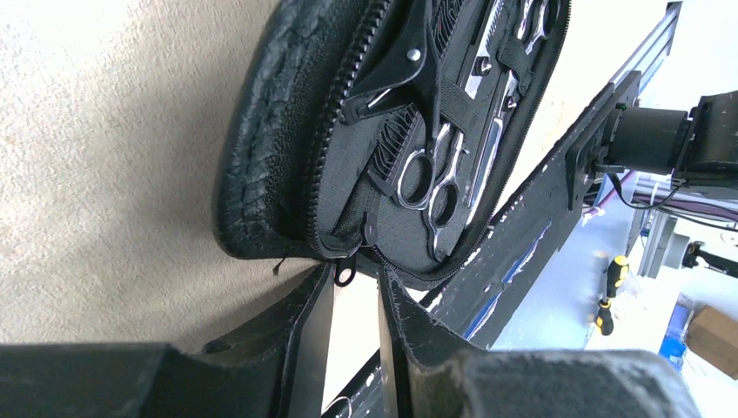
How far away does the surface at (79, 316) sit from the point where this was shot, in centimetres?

9.1 cm

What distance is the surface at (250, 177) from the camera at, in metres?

0.093 m

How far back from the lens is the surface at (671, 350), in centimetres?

239.1 cm

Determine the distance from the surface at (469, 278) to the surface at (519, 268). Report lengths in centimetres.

8.5 cm

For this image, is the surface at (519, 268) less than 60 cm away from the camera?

Yep

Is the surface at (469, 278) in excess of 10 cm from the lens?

Yep

